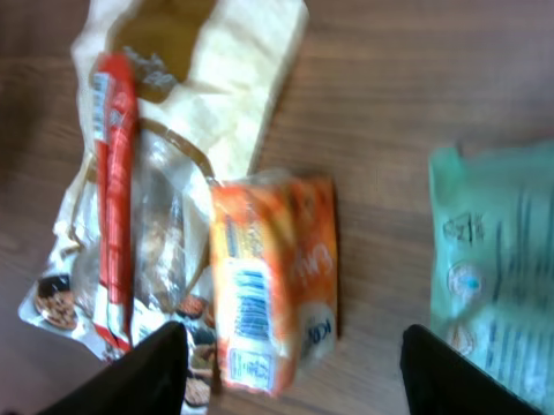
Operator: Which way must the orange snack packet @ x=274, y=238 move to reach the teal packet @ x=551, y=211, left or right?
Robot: right
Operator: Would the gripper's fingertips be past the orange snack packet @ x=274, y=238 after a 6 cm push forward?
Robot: yes
